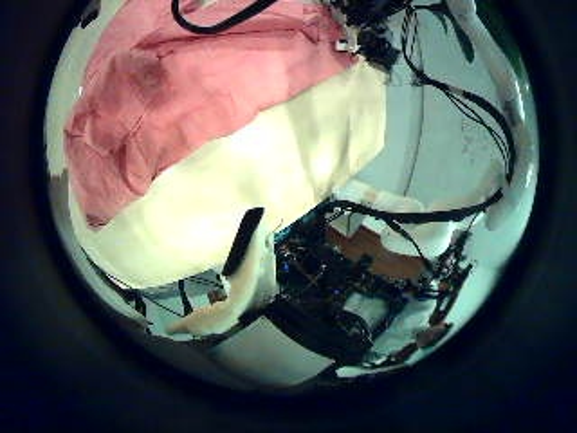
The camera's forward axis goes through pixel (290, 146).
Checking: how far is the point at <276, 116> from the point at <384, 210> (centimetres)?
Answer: About 40.9 centimetres.
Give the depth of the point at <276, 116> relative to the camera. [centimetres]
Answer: About 24.5 centimetres.
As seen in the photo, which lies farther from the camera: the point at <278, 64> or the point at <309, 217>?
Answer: The point at <309, 217>.
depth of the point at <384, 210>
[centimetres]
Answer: About 33.7 centimetres.
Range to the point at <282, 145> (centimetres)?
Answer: About 26.6 centimetres.
